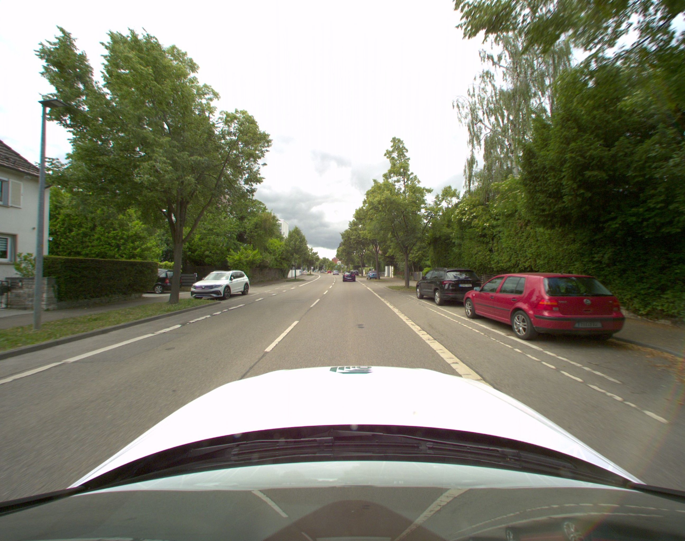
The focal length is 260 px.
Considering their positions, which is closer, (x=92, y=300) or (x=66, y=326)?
(x=66, y=326)

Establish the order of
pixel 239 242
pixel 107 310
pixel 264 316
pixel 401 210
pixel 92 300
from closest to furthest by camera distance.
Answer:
pixel 264 316, pixel 107 310, pixel 92 300, pixel 401 210, pixel 239 242

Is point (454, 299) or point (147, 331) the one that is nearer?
point (147, 331)

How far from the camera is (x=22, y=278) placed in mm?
9268

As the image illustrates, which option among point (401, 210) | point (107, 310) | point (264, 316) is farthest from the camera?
point (401, 210)

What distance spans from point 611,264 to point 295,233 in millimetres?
36548

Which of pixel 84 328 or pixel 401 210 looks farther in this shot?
pixel 401 210

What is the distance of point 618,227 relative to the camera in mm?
6239

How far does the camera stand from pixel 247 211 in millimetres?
12758

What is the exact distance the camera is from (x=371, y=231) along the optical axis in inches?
784

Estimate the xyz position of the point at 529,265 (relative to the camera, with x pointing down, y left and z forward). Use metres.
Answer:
(-0.16, -7.62, 10.74)

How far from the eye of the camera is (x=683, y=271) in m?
5.96

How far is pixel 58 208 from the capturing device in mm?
18509

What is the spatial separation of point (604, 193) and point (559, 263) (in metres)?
3.52

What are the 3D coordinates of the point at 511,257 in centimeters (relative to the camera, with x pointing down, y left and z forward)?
(-53, -770, 1201)

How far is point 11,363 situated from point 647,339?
11.8m

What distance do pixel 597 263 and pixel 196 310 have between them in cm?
1417

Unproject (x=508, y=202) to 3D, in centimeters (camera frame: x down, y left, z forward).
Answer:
(-297, -731, 1161)

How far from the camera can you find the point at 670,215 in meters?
5.41

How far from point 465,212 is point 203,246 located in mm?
23678

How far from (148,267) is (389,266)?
41.6 m

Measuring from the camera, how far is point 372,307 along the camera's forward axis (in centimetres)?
1067

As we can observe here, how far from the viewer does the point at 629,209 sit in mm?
5835
